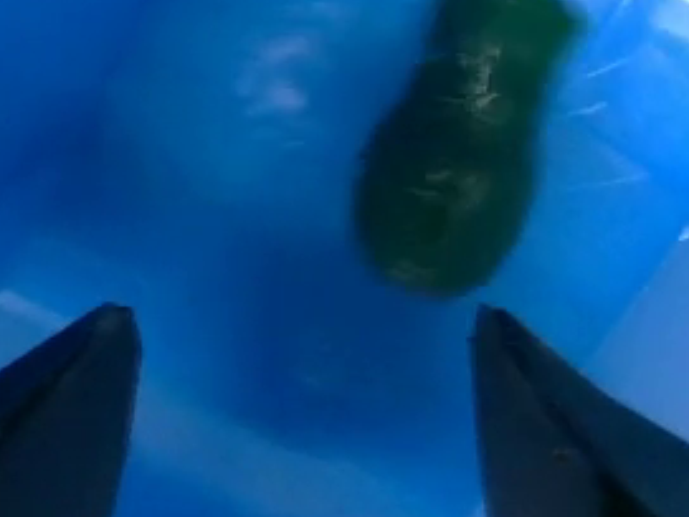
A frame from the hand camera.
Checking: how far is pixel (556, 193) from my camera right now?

About 0.216 m

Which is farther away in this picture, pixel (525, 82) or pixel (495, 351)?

Pixel (525, 82)

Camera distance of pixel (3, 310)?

About 0.223 m

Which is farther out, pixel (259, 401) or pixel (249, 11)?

Pixel (259, 401)

